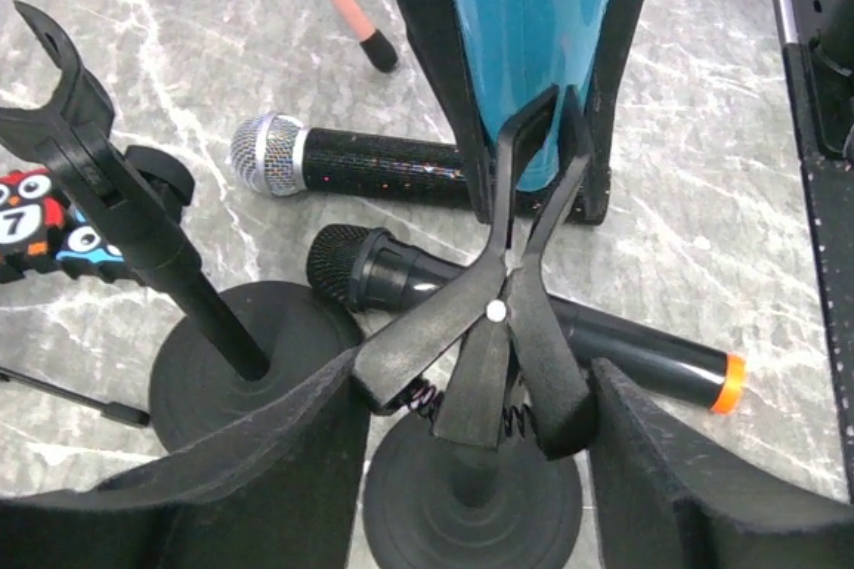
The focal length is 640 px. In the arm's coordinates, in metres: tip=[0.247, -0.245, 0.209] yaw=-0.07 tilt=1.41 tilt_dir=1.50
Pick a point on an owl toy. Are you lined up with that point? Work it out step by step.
Owl toy: at (18, 219)
Going straight down, the gripper lands at: (482, 369)
Error right in the picture ≈ -0.281 m
Error up in the picture ≈ 0.163 m
Picture right, in the arm's axes = (cos(yaw), sin(yaw)) = (cos(-0.07), sin(-0.07)) = (0.998, -0.070)
Picture up, in the arm's axes = (-sin(yaw), cos(yaw)) = (0.070, 0.998)
Move = error right × picture right + error up × picture up = -0.281 × (0.998, -0.070) + 0.163 × (0.070, 0.998) = (-0.269, 0.182) m
New position = tip + move = (0.247, -0.245) + (-0.269, 0.182) = (-0.022, -0.063) m
Length of the move = √((-0.269)² + 0.182²) = 0.325 m
Lined up (within 0.02 m)? 0.325 ≥ 0.02, so no
